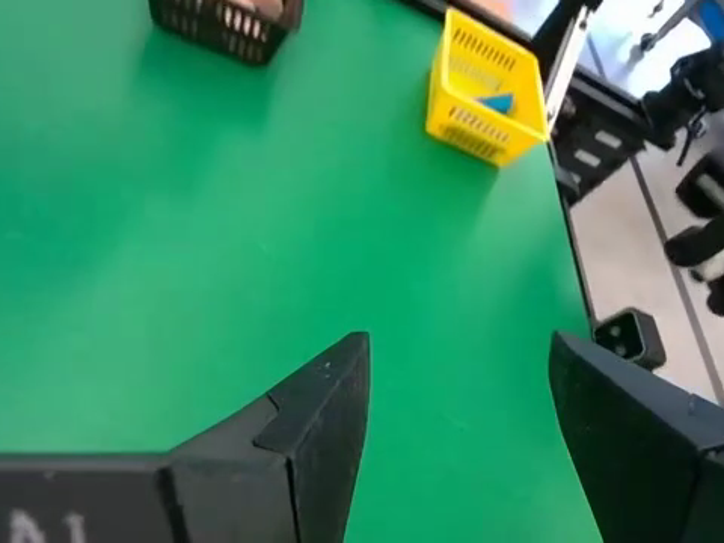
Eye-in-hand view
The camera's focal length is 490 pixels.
I'd like the distance from the camera to the surface at (394, 46).
A: 243 mm
B: 1091 mm
C: 515 mm
C
Tell me the distance between the surface at (156, 349) and the surface at (643, 290).
A: 2263 mm
B: 4653 mm
C: 6672 mm
D: 3245 mm
A
Say whether the surface at (156, 349) sits closer to the lens than the surface at (237, 432) does.
A: Yes
B: No
B
Give me the depth of the surface at (564, 312).
A: 825 mm
B: 193 mm
C: 399 mm
D: 1705 mm
C
Please identify which of the surface at (406, 199) and the surface at (644, 441) is nearest the camera.
A: the surface at (644, 441)
B: the surface at (406, 199)
A
please estimate depth for the surface at (643, 290)
A: 2064 mm
B: 9396 mm
C: 20047 mm
D: 4404 mm
A
